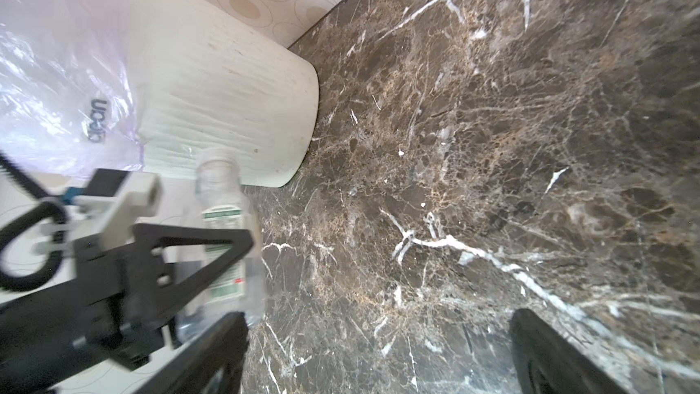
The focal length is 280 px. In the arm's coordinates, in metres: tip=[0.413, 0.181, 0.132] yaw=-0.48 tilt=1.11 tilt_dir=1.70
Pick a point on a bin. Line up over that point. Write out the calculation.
Bin: at (224, 86)
Spot straight below the gripper: (520, 301)
Error right in the image ≈ -0.251 m
Error up in the image ≈ 0.218 m
Image right, in the arm's axes = (cos(yaw), sin(yaw)) = (cos(-0.48), sin(-0.48)) = (0.887, -0.462)
Image up, in the arm's axes = (-sin(yaw), cos(yaw)) = (0.462, 0.887)
Move = error right · image right + error up · image up = -0.251 · (0.887, -0.462) + 0.218 · (0.462, 0.887) = (-0.122, 0.309) m
Target = tip + move = (0.413, 0.181) + (-0.122, 0.309) = (0.291, 0.490) m
Length of the move = √((-0.122)² + 0.309²) = 0.332 m
Lined up before moving (within 0.02 m)? 0.332 ≥ 0.02, so no
